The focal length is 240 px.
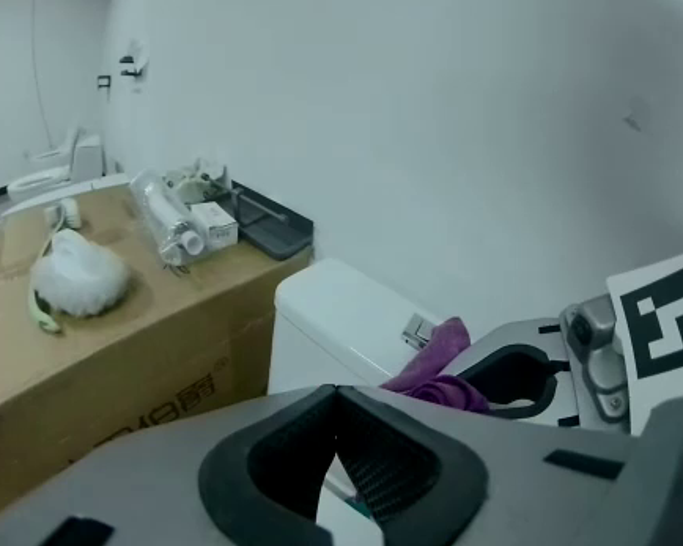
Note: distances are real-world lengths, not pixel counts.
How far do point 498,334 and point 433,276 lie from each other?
0.219 metres

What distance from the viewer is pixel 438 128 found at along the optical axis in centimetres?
29.7

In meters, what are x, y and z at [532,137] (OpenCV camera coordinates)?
(0.247, -0.172, 0.235)

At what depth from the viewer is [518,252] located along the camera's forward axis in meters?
0.296

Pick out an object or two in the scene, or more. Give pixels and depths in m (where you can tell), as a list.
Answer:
- dark tray (263, 222): 0.509 m
- tank (347, 315): 0.258 m
- cloth (436, 376)

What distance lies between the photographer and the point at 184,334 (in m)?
0.309

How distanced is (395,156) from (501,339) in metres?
0.299

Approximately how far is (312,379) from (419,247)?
0.847ft

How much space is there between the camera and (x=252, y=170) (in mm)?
527

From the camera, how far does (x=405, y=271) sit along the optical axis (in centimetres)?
40.6

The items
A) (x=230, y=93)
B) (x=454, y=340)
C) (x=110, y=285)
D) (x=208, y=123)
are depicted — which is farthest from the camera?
(x=208, y=123)

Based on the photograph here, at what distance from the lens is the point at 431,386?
133mm

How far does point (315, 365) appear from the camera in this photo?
269mm

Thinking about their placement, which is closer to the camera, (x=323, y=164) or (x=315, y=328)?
(x=315, y=328)

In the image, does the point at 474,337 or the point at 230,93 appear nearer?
the point at 474,337

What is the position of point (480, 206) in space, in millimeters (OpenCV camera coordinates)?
(198, -93, 305)

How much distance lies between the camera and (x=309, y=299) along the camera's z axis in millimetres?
263

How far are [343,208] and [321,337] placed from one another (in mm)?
268
